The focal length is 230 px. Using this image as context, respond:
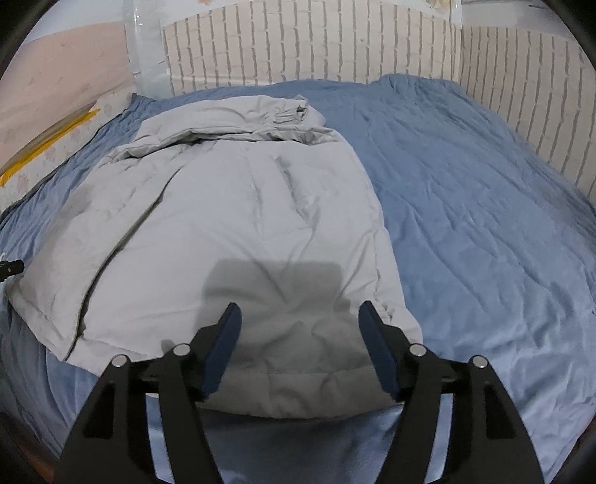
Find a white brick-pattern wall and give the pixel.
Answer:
[316, 45]

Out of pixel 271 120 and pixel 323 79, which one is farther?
pixel 323 79

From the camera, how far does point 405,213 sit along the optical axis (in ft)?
0.828

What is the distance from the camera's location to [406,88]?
85.5 centimetres

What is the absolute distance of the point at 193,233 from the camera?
0.165 metres

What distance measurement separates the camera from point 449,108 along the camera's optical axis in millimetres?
655

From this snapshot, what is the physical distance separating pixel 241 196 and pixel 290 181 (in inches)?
2.28

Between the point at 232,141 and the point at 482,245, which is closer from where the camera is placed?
the point at 482,245

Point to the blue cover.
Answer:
[484, 223]

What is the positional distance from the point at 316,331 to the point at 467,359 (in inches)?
4.78

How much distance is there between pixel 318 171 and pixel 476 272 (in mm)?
208

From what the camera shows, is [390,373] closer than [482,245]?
Yes

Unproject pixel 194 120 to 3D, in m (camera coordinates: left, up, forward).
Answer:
(0.185, 0.221, 0.327)

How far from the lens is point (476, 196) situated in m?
0.283

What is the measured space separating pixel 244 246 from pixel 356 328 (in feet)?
0.302

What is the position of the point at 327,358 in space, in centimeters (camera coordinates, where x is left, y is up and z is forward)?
(-1.6, -6.4, 11.7)

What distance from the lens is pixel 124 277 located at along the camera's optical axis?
0.123m

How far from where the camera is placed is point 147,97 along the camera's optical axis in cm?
101.2

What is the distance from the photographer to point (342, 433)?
9.9cm
